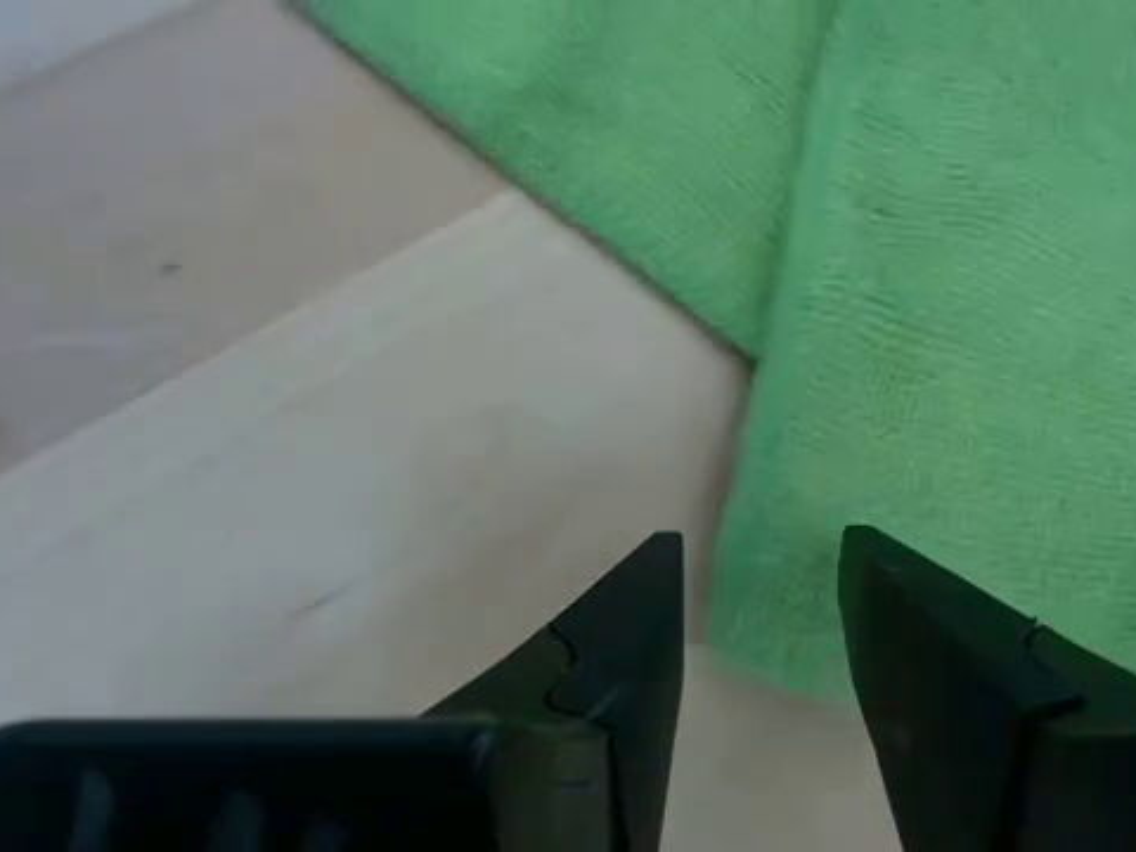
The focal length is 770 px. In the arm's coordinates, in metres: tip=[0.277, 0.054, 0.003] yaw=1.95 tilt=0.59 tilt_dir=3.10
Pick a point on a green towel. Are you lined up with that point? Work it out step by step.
Green towel: pixel (1014, 211)
Where the gripper would land: (728, 568)
Offset right in the image ≈ 0.056 m
Offset up in the image ≈ 0.065 m
Image right, in the arm's axes = (cos(yaw), sin(yaw)) = (cos(1.95), sin(1.95)) = (-0.370, 0.929)
Image up, in the arm's axes = (-sin(yaw), cos(yaw)) = (-0.929, -0.370)
Move = offset right × image right + offset up × image up = 0.056 × (-0.370, 0.929) + 0.065 × (-0.929, -0.370) = (-0.081, 0.028) m
Goal = tip + move = (0.277, 0.054) + (-0.081, 0.028) = (0.196, 0.082) m
Length of the move = √((-0.081)² + 0.028²) = 0.086 m
Lined up (within 0.02 m)? 0.086 ≥ 0.02, so no
